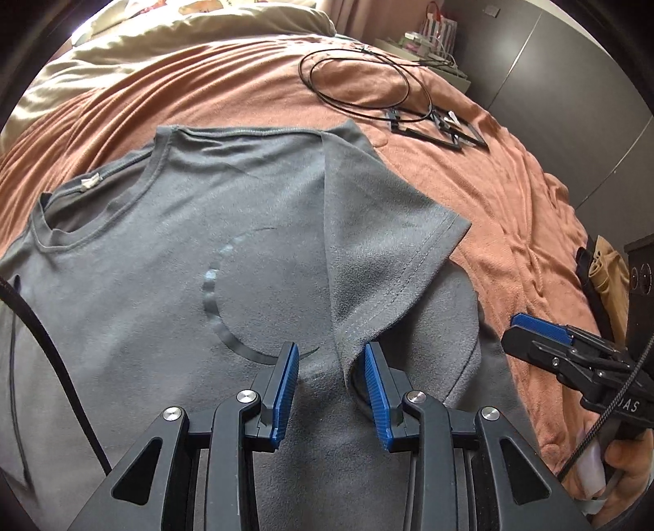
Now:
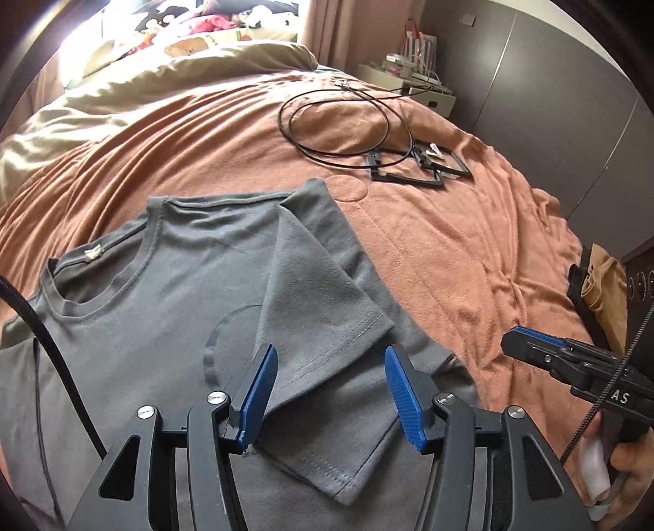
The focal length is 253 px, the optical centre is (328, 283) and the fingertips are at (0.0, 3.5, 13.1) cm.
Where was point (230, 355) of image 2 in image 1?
[235, 280]
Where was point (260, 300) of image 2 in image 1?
[274, 224]
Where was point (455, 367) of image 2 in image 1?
[480, 319]
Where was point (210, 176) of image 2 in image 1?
[224, 111]
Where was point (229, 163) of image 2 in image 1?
[246, 101]
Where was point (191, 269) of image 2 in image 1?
[198, 192]
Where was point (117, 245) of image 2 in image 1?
[118, 173]
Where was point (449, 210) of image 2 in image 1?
[467, 171]
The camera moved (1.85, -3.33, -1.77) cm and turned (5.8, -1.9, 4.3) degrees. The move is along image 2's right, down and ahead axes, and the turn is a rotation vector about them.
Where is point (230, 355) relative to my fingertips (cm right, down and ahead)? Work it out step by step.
Same point in image 1: (235, 280)
Lens distortion: too large to triangulate
Depth ≈ 16.0 cm
Right of the camera ≈ -6.8 cm
Down from the camera ≈ 5.0 cm
Offset = (right, down, depth) - fingertips = (-6.8, 5.0, 16.0) - (0.0, 3.5, 13.1) = (-6.8, 1.5, 2.9) cm
Between the fingers? no
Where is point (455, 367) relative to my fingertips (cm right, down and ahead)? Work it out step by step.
Same point in image 1: (480, 319)
Lens distortion: too large to triangulate
Depth ≈ 15.8 cm
Right of the camera ≈ 9.1 cm
Down from the camera ≈ 6.0 cm
Offset = (right, down, depth) - fingertips = (9.1, 6.0, 15.8) - (0.0, 3.5, 13.1) = (9.1, 2.5, 2.7) cm
Between the fingers? no
